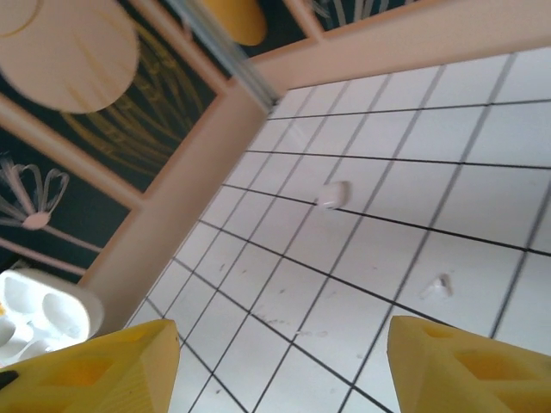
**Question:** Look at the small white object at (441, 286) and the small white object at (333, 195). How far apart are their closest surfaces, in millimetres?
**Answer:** 186

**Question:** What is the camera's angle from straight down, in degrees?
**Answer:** 54

